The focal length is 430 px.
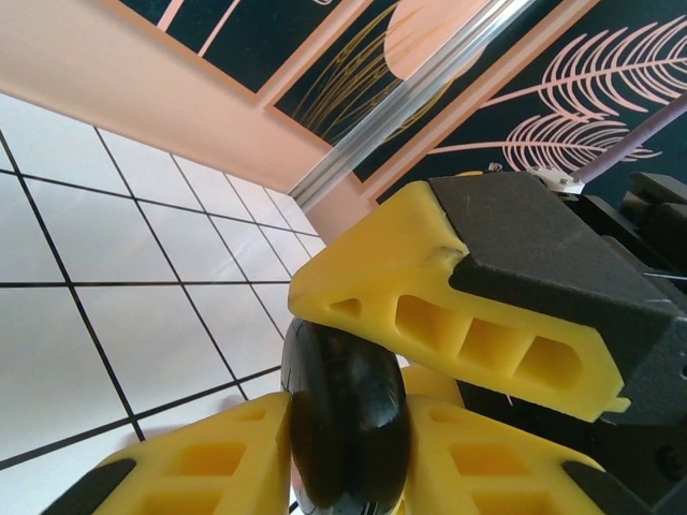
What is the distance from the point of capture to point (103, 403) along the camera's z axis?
24.4cm

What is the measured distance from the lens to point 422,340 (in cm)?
8.3

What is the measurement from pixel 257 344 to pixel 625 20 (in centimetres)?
73.1

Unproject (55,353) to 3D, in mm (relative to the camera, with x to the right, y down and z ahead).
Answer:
(-164, 54, 241)

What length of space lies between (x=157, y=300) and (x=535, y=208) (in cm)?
31.0

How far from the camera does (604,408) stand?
0.07 metres

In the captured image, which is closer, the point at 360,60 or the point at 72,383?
the point at 72,383

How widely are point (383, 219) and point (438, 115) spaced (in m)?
0.74

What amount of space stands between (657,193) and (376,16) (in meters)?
0.58

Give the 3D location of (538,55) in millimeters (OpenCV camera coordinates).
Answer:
(327, -340, 699)

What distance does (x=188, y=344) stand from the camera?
0.33 m

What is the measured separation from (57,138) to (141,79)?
0.13 meters

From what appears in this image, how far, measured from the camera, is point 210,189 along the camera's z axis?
0.54m

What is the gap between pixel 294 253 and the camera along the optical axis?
2.019 ft

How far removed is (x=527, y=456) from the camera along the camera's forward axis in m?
0.07

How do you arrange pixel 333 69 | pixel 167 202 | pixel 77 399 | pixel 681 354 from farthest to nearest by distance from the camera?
pixel 333 69 → pixel 167 202 → pixel 77 399 → pixel 681 354

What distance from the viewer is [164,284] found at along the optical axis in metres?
0.35

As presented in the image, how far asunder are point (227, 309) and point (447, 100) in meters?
0.57

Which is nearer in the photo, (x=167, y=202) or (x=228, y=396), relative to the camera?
(x=228, y=396)

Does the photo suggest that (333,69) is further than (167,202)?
Yes

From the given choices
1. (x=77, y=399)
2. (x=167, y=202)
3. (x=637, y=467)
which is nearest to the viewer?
(x=637, y=467)

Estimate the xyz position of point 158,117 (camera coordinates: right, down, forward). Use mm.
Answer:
(-218, -170, 502)

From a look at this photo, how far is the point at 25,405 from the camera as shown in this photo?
0.695ft
